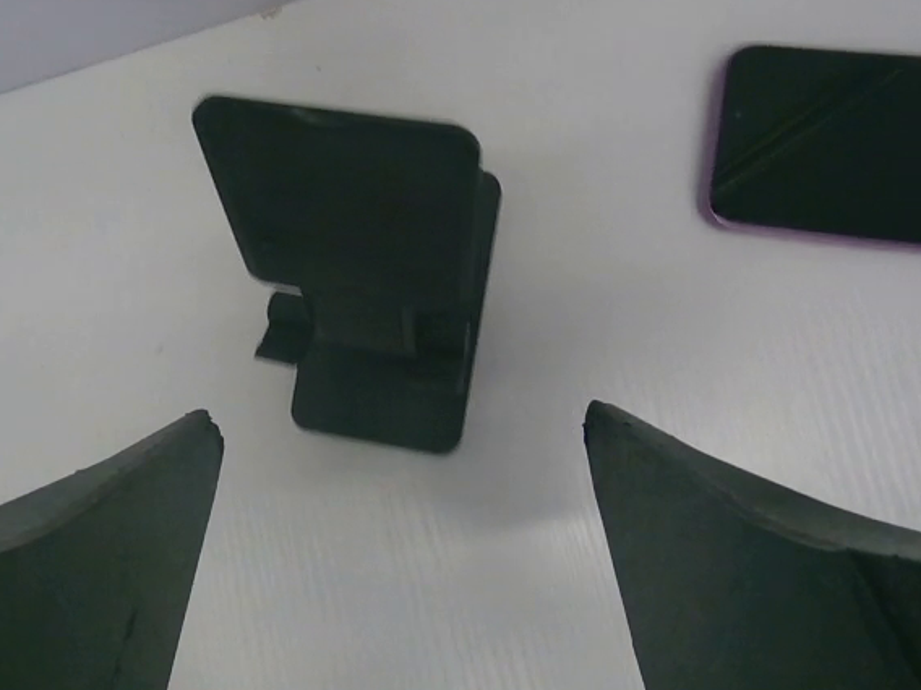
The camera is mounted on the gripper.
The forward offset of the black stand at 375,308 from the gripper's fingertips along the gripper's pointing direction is 0.048 m.
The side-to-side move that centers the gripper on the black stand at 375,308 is 0.008 m left.
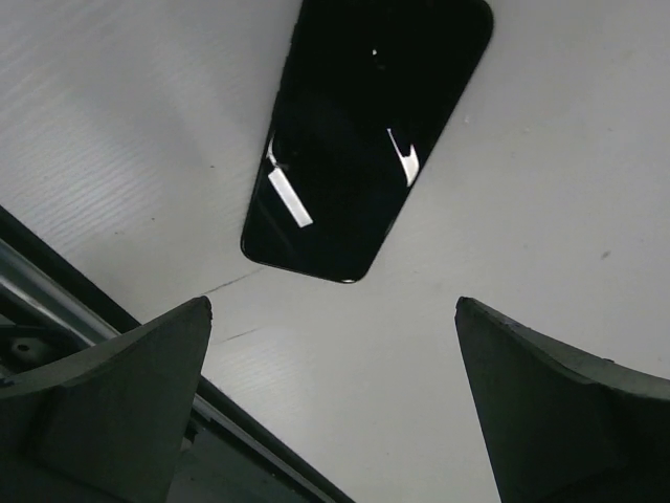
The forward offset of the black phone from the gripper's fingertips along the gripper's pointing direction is 0.075 m.
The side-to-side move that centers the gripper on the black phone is 0.015 m right.
